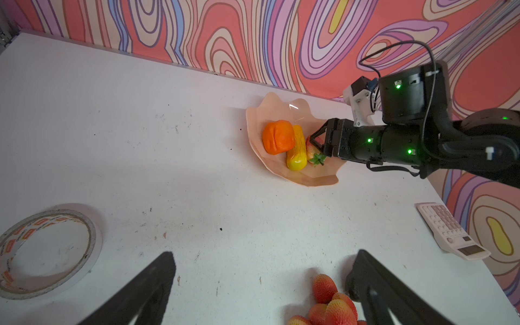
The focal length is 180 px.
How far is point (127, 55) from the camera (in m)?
0.47
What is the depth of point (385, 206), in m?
0.48
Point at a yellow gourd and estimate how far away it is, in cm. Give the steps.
Pixel: (296, 155)
Edges: (296, 125), (296, 170)
Span in the image = 170 − 125 = 45 px
Actual span ≈ 10.9 cm
Distance = focal length × actual span ÷ span in the image = 180 × 10.9 ÷ 45 = 43.6 cm
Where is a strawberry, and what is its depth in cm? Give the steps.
Pixel: (324, 287)
Edges: (314, 297), (332, 280)
Span in the image = √((332 − 314)² + (297 − 280)²) = 25 px
Actual span ≈ 3.9 cm
Distance = focal length × actual span ÷ span in the image = 180 × 3.9 ÷ 25 = 28.1 cm
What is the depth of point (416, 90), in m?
0.23
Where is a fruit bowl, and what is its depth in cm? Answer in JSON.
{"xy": [273, 110], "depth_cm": 46.3}
